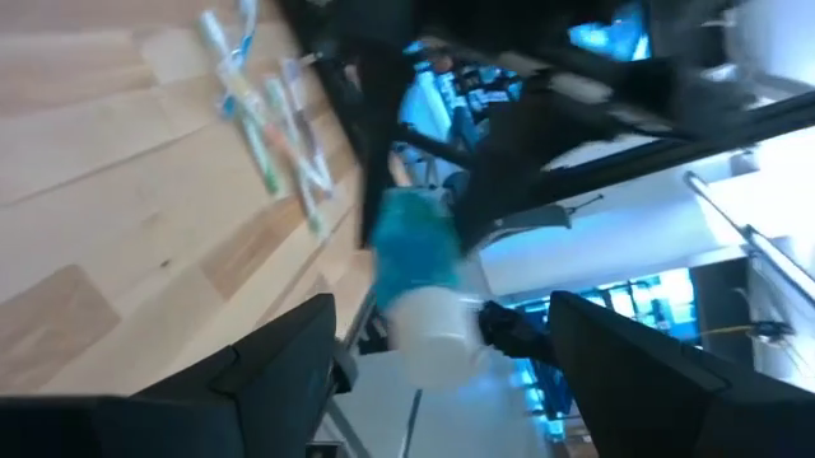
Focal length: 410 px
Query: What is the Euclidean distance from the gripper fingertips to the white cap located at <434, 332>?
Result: 0.008 metres
